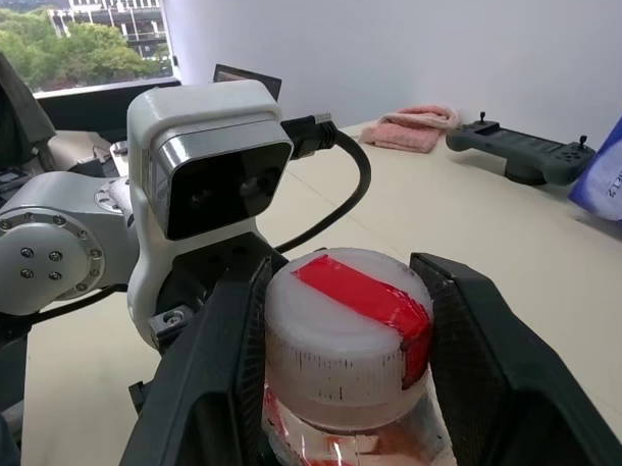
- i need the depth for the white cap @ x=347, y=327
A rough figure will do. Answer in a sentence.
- The white cap @ x=347, y=327 is at a depth of 0.08m.
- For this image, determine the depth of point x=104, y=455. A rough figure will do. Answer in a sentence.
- Point x=104, y=455 sits 0.28m from the camera.
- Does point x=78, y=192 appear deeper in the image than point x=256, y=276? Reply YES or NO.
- YES
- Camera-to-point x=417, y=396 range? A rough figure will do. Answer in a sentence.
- In this image, the depth of point x=417, y=396 is roughly 0.08m.
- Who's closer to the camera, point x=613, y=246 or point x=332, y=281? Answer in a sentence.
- Weighing point x=613, y=246 against point x=332, y=281 for camera distance, the nearer is point x=332, y=281.
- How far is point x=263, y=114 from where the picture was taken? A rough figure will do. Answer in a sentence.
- The scene depth at point x=263, y=114 is 0.12m.
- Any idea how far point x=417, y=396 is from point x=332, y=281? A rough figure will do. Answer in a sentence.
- The real-world distance between point x=417, y=396 and point x=332, y=281 is approximately 0.03m.
